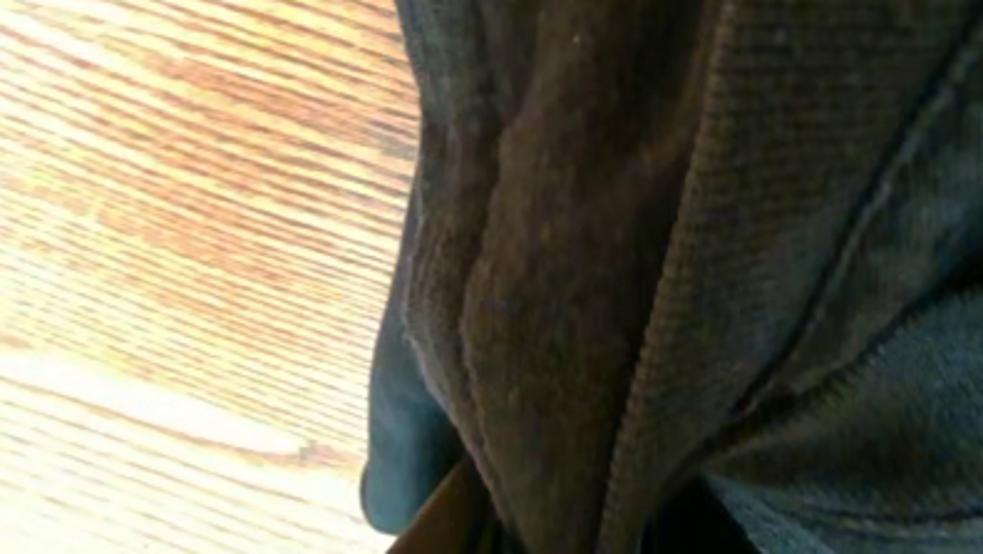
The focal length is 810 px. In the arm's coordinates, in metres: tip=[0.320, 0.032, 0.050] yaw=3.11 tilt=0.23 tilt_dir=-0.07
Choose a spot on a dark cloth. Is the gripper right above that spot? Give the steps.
Dark cloth: at (887, 262)
Spot straight below the gripper: (575, 479)
Error right in the image ≈ 0.037 m
Error up in the image ≈ 0.013 m
Image right, in the arm's axes = (cos(yaw), sin(yaw)) = (cos(3.11), sin(3.11)) = (-1.000, 0.032)
Image up, in the arm's axes = (-sin(yaw), cos(yaw)) = (-0.032, -1.000)
Move = error right × image right + error up × image up = 0.037 × (-1.000, 0.032) + 0.013 × (-0.032, -1.000) = (-0.037, -0.012) m
New position = tip + move = (0.320, 0.032) + (-0.037, -0.012) = (0.283, 0.020) m
Distance to move = √((-0.037)² + (-0.012)²) = 0.039 m
Lined up (within 0.02 m)? 0.039 ≥ 0.02, so no
